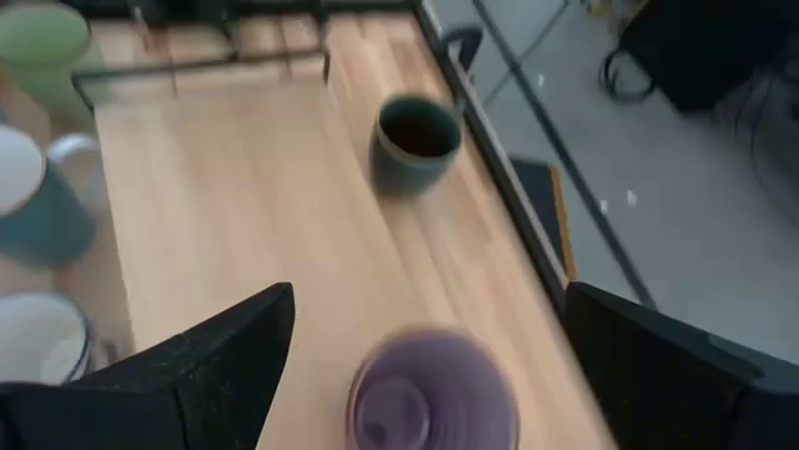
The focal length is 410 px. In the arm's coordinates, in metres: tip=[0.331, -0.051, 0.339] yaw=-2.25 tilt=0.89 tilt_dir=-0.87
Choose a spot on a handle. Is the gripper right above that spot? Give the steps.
Handle: pixel (79, 143)
Spot straight below the gripper: (349, 394)
Offset right in the image ≈ -0.253 m
Offset up in the image ≈ 0.206 m
Image right, in the arm's axes = (cos(yaw), sin(yaw)) = (cos(-2.25), sin(-2.25)) = (-0.628, -0.778)
Image up, in the arm's axes = (-sin(yaw), cos(yaw)) = (0.778, -0.628)
Move = offset right × image right + offset up × image up = -0.253 × (-0.628, -0.778) + 0.206 × (0.778, -0.628) = (0.319, 0.067) m
Goal = tip + move = (0.331, -0.051) + (0.319, 0.067) = (0.650, 0.016) m
Length of the move = √(0.319² + 0.067²) = 0.326 m
Lined up (within 0.02 m)? 0.326 ≥ 0.02, so no
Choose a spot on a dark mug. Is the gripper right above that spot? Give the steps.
Dark mug: pixel (417, 138)
Spot straight below the gripper: (349, 394)
Offset right in the image ≈ 0.075 m
Offset up in the image ≈ 0.306 m
Image right, in the arm's axes = (cos(yaw), sin(yaw)) = (cos(-2.25), sin(-2.25)) = (-0.628, -0.778)
Image up, in the arm's axes = (-sin(yaw), cos(yaw)) = (0.778, -0.628)
Move = offset right × image right + offset up × image up = 0.075 × (-0.628, -0.778) + 0.306 × (0.778, -0.628) = (0.191, -0.251) m
Goal = tip + move = (0.331, -0.051) + (0.191, -0.251) = (0.522, -0.302) m
Length of the move = √(0.191² + (-0.251)²) = 0.315 m
Lined up (within 0.02 m)? 0.315 ≥ 0.02, so no
